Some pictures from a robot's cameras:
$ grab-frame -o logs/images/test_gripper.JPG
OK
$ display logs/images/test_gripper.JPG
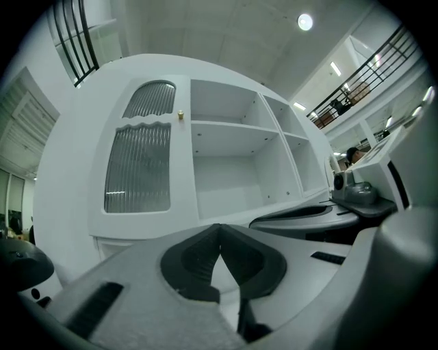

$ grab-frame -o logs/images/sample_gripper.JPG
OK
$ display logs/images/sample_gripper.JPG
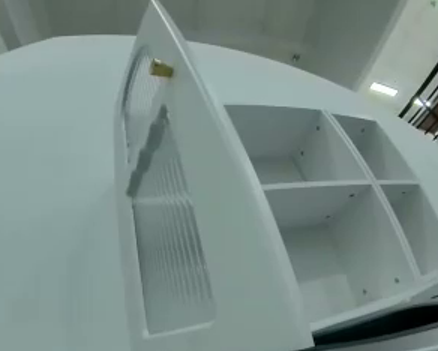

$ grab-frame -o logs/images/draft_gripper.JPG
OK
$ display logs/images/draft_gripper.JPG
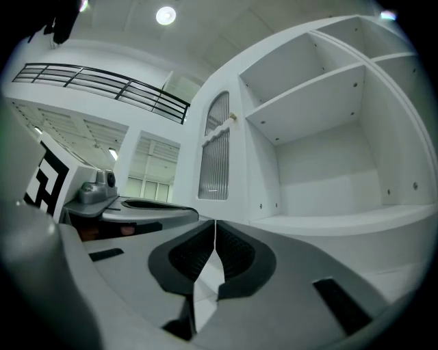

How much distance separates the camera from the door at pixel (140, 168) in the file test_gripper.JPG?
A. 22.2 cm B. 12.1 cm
A
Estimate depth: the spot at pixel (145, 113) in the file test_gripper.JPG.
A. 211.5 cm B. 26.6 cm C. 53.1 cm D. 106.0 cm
B
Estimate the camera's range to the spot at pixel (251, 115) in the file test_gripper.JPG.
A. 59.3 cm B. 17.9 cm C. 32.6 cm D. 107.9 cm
A
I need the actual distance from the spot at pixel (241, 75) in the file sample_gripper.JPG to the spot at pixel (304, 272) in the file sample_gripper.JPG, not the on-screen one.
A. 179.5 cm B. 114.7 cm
B
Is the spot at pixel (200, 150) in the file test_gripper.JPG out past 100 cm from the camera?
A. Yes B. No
B
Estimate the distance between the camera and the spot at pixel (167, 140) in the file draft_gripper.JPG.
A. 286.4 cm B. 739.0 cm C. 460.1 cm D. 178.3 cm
D
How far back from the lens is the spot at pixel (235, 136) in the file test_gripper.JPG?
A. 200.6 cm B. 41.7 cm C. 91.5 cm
B
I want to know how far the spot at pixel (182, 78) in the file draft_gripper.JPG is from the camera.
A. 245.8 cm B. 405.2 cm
A
